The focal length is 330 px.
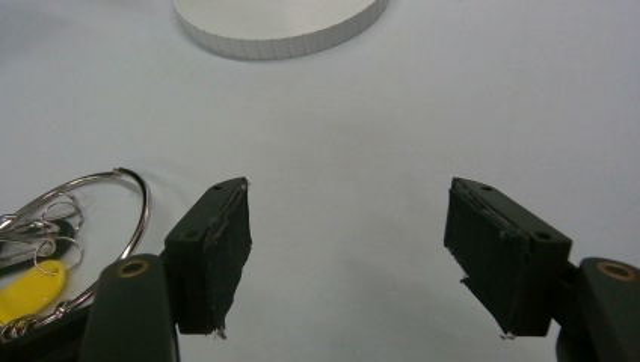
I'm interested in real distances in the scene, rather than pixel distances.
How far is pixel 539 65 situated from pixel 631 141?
0.209 ft

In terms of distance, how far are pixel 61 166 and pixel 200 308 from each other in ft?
0.58

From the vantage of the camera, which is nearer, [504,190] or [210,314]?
[210,314]

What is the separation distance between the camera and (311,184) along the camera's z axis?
6.65 inches

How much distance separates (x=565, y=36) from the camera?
0.21 meters

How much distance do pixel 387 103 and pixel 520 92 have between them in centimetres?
7.6

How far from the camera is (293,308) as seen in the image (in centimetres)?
14.0

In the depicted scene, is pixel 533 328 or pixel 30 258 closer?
pixel 533 328

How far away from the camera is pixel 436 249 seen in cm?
14.7

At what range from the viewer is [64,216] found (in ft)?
0.55

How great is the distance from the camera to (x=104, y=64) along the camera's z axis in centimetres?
23.2

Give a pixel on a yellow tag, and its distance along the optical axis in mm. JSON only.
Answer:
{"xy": [35, 290], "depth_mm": 147}

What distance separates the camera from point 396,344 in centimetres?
13.0

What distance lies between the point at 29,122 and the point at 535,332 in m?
0.28

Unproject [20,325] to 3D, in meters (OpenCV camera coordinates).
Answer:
(-0.126, 0.061, 0.138)

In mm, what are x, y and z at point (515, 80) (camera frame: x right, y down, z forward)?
(116, -59, 192)

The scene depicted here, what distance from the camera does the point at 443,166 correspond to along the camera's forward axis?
168mm

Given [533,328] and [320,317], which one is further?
[320,317]
